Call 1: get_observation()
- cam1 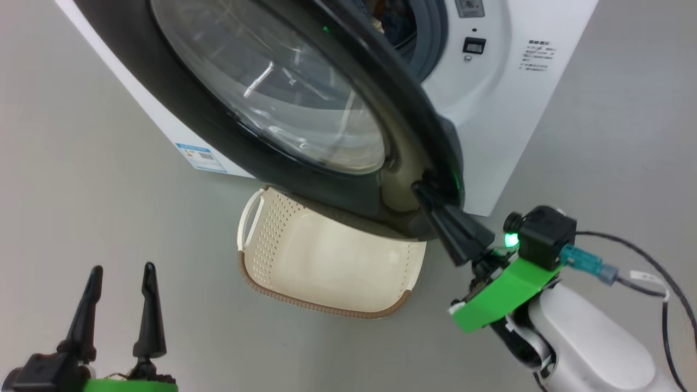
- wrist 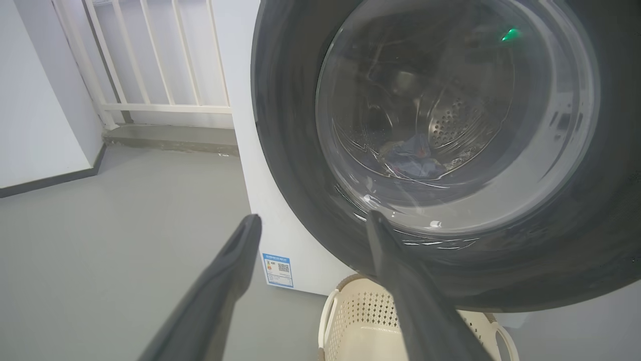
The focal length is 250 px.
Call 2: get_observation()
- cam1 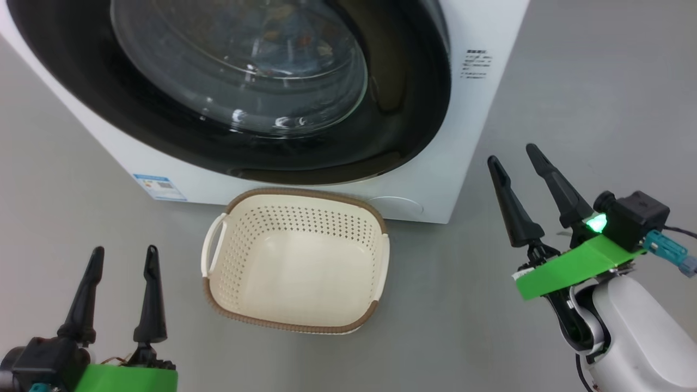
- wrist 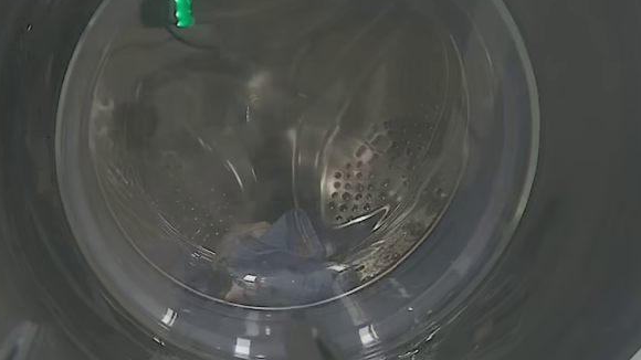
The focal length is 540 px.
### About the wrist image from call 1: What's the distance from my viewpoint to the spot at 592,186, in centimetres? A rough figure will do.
about 30 centimetres

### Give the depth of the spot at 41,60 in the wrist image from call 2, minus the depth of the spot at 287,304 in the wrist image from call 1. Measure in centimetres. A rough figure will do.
-30 centimetres

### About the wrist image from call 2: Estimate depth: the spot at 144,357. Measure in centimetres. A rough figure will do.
about 39 centimetres

